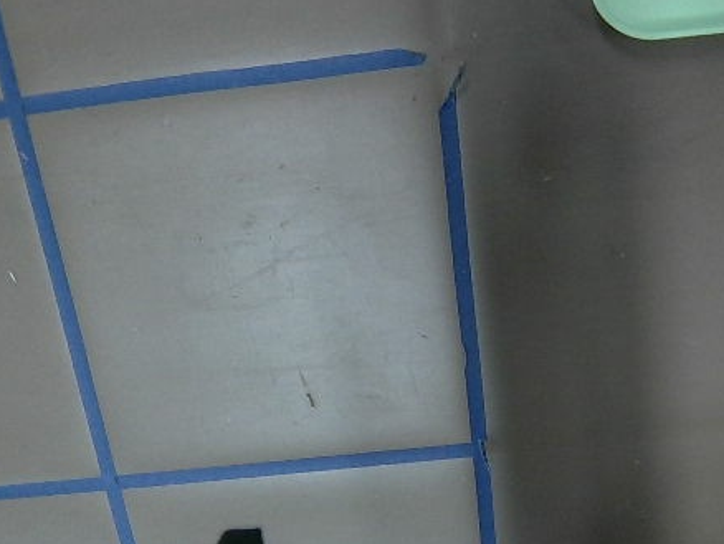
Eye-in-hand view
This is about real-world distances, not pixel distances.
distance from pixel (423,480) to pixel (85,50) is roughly 32 cm
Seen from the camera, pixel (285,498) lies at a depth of 49 cm.
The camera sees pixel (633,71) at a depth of 41 cm.
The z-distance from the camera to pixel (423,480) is 48 cm.
